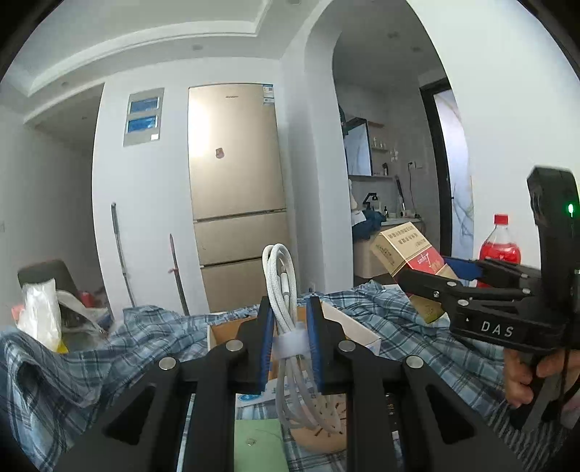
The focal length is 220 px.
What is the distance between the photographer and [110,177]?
1.27m

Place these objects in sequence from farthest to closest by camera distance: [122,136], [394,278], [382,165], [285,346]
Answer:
[382,165], [122,136], [394,278], [285,346]

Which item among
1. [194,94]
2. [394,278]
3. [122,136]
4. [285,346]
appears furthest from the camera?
[122,136]

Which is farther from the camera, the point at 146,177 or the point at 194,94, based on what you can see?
the point at 146,177

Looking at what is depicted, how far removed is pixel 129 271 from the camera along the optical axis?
4.658 feet

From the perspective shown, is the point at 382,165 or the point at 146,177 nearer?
the point at 146,177

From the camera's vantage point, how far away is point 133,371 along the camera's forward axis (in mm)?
246

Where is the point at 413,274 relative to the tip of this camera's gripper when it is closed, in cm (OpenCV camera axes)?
(9.4, -1.2, 2.0)

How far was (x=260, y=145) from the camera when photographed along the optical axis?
1.17 m

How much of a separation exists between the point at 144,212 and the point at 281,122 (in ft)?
4.42

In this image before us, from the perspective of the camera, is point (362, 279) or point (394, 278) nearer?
point (394, 278)

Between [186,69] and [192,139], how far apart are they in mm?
1054

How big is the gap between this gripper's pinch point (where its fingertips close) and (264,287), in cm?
117.4

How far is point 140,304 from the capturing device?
1.47 meters

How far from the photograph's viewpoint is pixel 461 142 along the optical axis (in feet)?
4.45

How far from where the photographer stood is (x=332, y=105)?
4.472 ft

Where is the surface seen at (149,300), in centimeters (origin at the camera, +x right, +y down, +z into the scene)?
(-112.7, 44.2, 149.5)

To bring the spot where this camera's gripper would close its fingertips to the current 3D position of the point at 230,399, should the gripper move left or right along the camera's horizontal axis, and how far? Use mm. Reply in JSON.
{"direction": "left", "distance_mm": 18}

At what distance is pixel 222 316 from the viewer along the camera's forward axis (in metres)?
0.49

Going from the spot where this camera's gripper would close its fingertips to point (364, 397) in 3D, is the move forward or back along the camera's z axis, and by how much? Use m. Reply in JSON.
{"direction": "back", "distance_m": 0.078}

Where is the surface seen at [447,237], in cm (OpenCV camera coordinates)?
(146.7, -7.1, 170.1)

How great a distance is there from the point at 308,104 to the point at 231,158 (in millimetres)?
702

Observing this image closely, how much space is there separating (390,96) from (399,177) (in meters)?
0.97

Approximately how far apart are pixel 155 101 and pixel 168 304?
1676 millimetres

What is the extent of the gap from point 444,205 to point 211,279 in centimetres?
201.1

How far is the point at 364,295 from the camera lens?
0.47m

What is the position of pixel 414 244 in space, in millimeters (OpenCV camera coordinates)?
(111, -1, 178)
